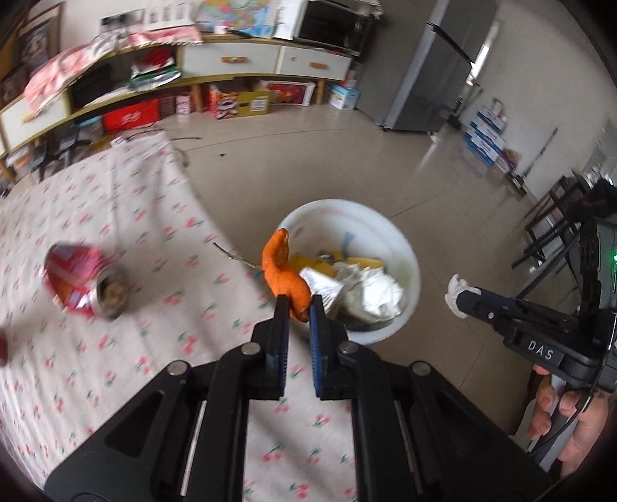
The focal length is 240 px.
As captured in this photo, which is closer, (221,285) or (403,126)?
(221,285)

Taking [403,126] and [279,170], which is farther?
[403,126]

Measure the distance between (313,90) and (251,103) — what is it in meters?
0.487

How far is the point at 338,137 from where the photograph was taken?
1.100 meters

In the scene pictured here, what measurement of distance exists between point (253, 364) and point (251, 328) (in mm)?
124

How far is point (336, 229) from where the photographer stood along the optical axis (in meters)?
0.351

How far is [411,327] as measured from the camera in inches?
22.62

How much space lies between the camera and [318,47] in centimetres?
94.2

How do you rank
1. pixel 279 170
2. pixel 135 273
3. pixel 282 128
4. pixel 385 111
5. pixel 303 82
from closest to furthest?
1. pixel 135 273
2. pixel 279 170
3. pixel 282 128
4. pixel 303 82
5. pixel 385 111

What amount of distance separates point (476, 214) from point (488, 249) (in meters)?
0.260

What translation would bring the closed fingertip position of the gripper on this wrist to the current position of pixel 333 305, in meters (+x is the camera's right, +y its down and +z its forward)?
(0.035, 0.027, 0.098)

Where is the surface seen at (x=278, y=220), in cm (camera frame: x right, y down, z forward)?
(-5.9, -6.4, 68.3)

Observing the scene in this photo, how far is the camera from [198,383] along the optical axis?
0.203 feet

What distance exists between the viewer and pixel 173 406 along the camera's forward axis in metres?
0.046

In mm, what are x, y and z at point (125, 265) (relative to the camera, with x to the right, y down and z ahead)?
(-164, 21, 181)

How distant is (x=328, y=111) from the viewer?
1.310 m

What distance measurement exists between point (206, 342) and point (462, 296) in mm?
214

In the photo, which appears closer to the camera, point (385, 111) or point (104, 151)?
point (104, 151)

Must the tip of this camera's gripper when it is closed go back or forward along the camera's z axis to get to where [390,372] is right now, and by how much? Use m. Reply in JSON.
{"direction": "back", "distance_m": 0.064}

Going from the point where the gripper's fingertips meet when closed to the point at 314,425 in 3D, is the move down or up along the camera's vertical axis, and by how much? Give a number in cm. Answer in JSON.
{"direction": "down", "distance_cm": 10.9}

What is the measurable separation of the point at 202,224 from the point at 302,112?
47.14 inches

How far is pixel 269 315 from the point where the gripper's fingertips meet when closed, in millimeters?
76

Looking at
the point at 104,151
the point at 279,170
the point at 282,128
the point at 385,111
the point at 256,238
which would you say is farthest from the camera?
the point at 385,111

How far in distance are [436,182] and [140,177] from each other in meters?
1.321

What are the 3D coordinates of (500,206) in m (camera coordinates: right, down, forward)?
(1.546, -0.282, 1.312)

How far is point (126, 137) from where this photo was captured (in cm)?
76.4

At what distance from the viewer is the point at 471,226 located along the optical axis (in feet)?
3.192
